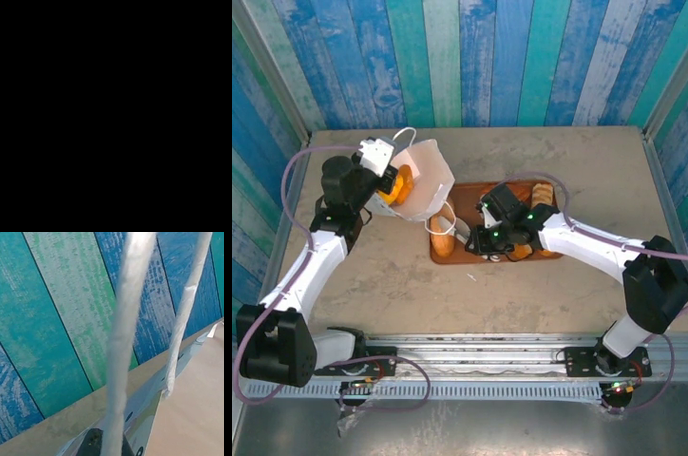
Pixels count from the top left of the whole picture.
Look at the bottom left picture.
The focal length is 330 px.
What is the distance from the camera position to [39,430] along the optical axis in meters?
0.52

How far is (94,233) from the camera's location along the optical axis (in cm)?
46.6

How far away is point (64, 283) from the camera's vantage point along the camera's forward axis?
0.48m

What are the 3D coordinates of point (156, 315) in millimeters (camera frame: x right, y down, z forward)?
(78, -49, 573)

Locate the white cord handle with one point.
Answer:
(126, 295)

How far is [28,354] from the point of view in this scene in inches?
19.73

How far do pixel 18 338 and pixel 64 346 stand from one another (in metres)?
0.07

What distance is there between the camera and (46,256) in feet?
1.48

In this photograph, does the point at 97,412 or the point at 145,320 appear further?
the point at 145,320

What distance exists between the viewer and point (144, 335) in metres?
0.58

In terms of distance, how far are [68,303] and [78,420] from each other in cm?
18.1

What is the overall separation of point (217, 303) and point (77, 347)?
28.1 cm

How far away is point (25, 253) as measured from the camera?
1.434 feet

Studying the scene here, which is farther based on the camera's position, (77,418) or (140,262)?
(77,418)

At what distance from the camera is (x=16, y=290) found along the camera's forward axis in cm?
45.2

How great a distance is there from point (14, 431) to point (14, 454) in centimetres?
5.4

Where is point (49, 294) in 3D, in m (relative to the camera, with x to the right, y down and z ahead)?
(-0.092, -0.072, 0.476)
